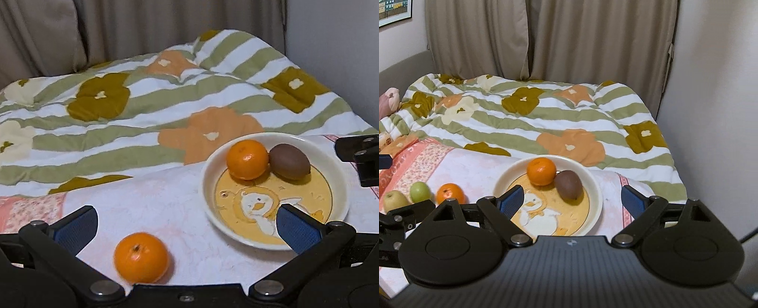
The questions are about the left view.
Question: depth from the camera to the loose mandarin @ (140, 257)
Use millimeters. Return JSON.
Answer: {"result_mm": 274}

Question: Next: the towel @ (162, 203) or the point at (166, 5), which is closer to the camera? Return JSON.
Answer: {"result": "towel @ (162, 203)"}

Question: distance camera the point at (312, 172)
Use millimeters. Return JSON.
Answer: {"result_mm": 382}

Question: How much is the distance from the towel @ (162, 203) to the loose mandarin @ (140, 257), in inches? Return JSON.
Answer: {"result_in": 4.6}

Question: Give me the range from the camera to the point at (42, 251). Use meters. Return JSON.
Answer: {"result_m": 0.077}

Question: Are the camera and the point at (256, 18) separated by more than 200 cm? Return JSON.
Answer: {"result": false}

